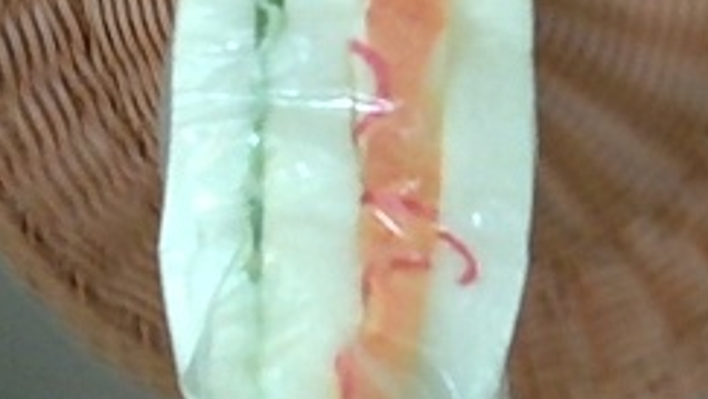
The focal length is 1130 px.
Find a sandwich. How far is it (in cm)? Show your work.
Pixel: (351, 240)
Endpoints: (161, 257), (525, 257)
Size in pixels = 525 - 161 = 364 px
Physical size ~ 5.0 cm
Depth = focal length * physical size / size in pixels = 1130 * 5.0 / 364 = 15.5 cm
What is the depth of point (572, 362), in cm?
33.5
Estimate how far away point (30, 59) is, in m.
0.35
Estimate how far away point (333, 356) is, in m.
0.14
